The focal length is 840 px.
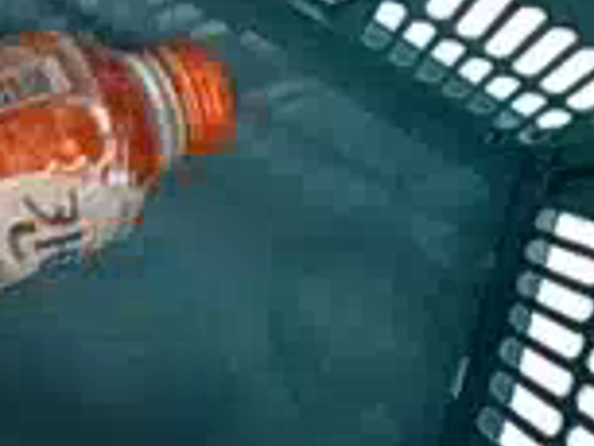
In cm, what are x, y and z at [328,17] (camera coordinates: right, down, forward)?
(1.1, -7.5, 30.6)

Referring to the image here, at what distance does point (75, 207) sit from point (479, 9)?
0.14 m

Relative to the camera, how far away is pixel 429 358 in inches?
13.04

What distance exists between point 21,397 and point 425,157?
7.04 inches

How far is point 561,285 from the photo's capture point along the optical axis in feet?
1.04

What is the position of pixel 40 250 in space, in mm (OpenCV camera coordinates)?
(-65, 7, 209)

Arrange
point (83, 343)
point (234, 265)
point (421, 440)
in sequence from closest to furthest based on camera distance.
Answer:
point (83, 343) < point (234, 265) < point (421, 440)

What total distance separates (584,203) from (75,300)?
7.50 inches

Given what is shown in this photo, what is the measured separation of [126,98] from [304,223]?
4.17 inches

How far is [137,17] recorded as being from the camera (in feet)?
0.94

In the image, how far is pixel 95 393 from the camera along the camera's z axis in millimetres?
267

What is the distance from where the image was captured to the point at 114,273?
0.897ft

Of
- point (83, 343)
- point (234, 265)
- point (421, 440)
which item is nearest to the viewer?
point (83, 343)

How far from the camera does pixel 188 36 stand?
0.965ft

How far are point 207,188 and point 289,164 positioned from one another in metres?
0.03

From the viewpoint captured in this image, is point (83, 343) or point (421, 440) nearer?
point (83, 343)

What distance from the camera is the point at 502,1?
0.858ft

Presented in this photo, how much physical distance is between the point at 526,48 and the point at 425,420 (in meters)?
0.14

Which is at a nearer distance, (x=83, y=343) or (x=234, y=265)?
(x=83, y=343)

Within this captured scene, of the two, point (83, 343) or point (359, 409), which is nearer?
point (83, 343)

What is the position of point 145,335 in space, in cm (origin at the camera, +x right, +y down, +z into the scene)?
(-5.1, 3.7, 27.7)

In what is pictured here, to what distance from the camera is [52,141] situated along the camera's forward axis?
205 millimetres

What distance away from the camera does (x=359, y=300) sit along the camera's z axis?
1.045 ft
